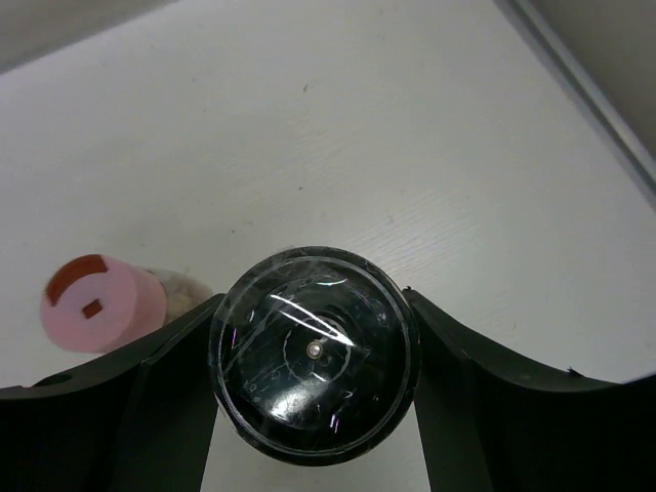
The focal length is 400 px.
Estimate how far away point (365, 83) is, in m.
0.34
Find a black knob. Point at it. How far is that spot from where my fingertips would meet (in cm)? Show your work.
Where the fingertips would meet: pixel (316, 302), depth ≈ 14.9 cm
Black knob: pixel (315, 356), depth ≈ 10.6 cm
Forward = object depth - fingertip depth = 10.6 - 14.9 = -4.3 cm
Right of the fingertips ≈ 0.1 cm
Down from the fingertips ≈ 0.9 cm
Total distance = sqrt(forward^2 + right^2 + down^2) = sqrt((-4.3)^2 + 0.1^2 + 0.9^2) = 4.4 cm
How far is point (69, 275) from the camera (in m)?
0.19
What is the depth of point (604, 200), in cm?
30.3
